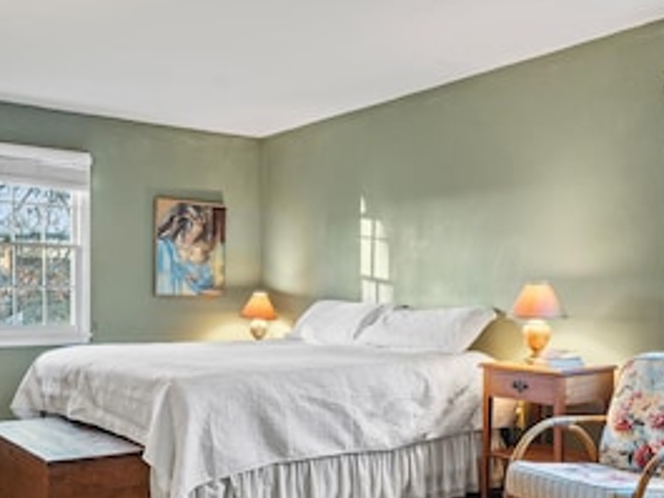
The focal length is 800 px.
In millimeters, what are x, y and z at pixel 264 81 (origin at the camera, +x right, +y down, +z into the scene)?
(-436, -1068, 5157)

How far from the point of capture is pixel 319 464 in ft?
12.4

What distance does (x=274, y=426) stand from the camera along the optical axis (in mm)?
3615

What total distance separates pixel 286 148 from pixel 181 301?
153 cm

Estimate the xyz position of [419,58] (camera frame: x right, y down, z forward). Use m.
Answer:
(0.51, -1.10, 4.72)

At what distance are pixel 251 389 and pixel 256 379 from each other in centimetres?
6

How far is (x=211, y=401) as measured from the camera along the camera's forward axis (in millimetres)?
3434

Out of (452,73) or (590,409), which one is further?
(452,73)

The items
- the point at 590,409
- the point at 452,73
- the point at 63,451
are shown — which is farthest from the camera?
the point at 452,73

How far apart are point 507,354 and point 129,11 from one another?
2.80m

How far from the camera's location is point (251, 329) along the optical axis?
255 inches

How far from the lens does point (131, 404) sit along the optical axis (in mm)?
3620

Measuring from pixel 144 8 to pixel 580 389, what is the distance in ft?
9.16

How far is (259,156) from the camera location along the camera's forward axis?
693cm

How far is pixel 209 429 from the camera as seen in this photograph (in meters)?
3.41

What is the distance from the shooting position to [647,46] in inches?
162

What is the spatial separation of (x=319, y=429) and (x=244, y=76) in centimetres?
236

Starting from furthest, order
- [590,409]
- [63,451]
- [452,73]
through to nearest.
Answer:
[452,73]
[590,409]
[63,451]

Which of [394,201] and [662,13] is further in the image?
[394,201]

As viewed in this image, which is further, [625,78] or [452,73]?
[452,73]

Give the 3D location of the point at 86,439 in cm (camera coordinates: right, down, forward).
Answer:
(-116, 90, 371)

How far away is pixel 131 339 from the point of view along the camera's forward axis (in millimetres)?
6099

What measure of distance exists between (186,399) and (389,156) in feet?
9.33
